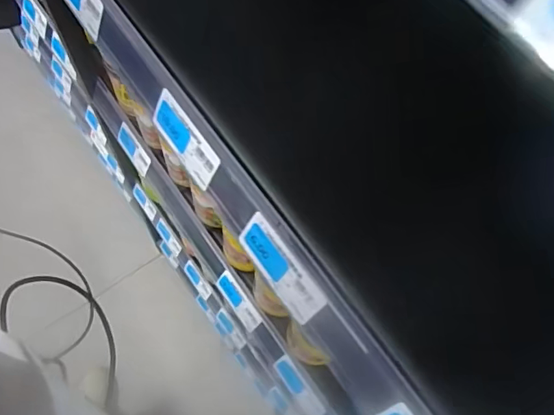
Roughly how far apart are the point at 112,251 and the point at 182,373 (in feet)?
1.36

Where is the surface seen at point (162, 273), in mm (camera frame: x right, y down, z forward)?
(-325, 189, 1434)

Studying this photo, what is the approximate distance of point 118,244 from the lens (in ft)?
4.90

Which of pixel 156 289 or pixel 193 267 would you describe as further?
pixel 156 289

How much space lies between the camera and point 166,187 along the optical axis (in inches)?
27.98

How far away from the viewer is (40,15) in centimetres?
84.9

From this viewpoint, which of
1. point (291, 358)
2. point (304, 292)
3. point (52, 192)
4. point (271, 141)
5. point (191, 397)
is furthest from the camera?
point (52, 192)

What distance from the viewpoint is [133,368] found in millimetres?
1436

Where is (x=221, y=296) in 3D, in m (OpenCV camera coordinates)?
(-0.107, 0.170, 0.971)

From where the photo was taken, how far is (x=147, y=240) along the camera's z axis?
1.45m

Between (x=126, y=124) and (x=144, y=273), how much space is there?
80.7 cm

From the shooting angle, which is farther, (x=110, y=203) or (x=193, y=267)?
(x=110, y=203)

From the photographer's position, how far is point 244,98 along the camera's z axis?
51.1 centimetres

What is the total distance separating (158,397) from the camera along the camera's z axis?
4.605 feet

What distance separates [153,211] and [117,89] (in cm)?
41.5

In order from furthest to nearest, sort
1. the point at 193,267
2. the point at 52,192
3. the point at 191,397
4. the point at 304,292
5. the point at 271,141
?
the point at 52,192
the point at 191,397
the point at 193,267
the point at 271,141
the point at 304,292

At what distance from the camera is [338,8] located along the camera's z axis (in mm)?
385

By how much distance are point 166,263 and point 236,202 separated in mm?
1099

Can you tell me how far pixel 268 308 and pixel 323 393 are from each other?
4.57 inches

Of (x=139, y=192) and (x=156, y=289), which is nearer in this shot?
(x=139, y=192)

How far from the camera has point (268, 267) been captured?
1.213 ft

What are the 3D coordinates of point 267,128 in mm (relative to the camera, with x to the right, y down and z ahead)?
(-10, -84, 538)

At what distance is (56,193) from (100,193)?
177 mm
